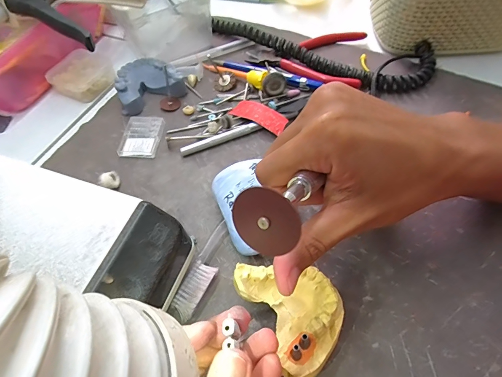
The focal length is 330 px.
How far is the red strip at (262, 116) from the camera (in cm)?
31.2
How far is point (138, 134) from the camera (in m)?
0.311
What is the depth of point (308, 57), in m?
0.345
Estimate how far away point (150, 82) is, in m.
0.331
